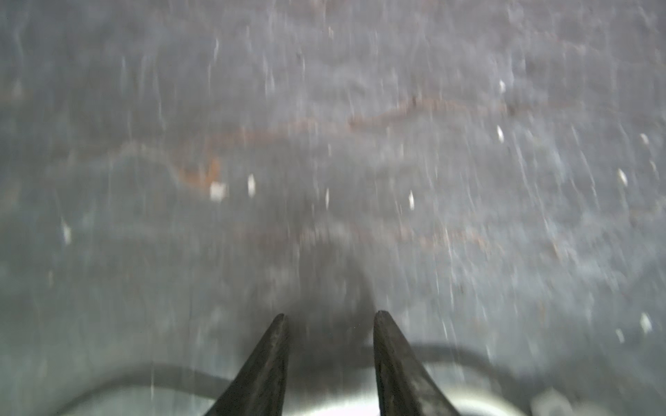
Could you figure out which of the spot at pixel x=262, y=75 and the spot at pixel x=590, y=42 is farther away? spot at pixel x=590, y=42
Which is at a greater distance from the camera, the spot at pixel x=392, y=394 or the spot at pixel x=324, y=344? spot at pixel x=324, y=344
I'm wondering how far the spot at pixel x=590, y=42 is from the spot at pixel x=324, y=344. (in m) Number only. 0.207
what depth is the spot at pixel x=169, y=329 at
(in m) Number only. 0.091
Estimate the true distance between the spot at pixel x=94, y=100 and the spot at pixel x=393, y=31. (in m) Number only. 0.137
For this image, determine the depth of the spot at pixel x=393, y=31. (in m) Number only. 0.116
